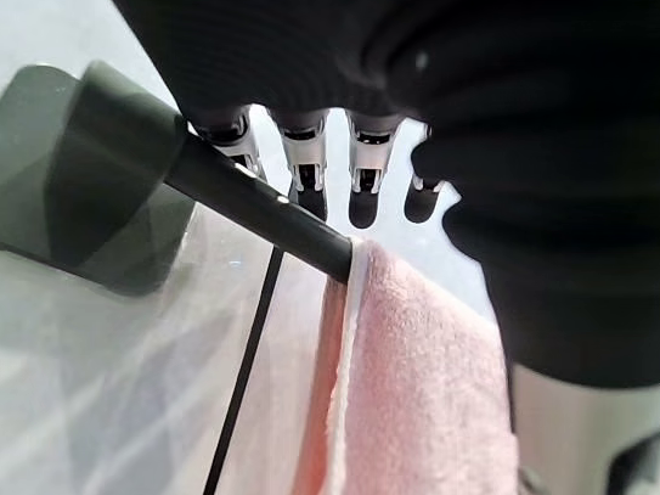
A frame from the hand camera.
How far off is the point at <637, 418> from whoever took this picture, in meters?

0.061

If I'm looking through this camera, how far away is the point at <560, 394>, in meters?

0.067

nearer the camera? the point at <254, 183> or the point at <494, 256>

point at <494, 256>

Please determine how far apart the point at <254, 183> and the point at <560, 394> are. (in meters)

0.102

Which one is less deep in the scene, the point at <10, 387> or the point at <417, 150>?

point at <417, 150>

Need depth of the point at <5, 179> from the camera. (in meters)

0.128

